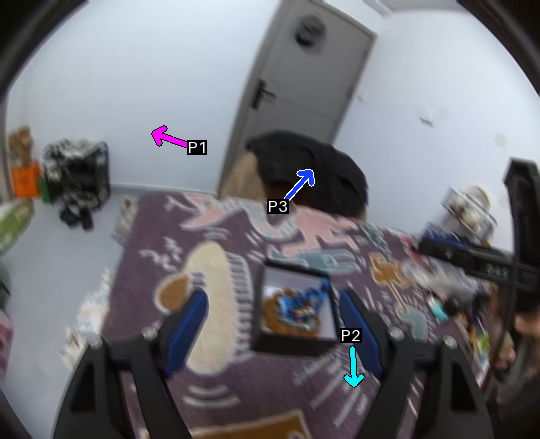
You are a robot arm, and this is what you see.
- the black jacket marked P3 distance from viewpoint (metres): 0.69
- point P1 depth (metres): 1.27
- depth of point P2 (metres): 0.22
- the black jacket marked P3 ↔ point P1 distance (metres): 1.31
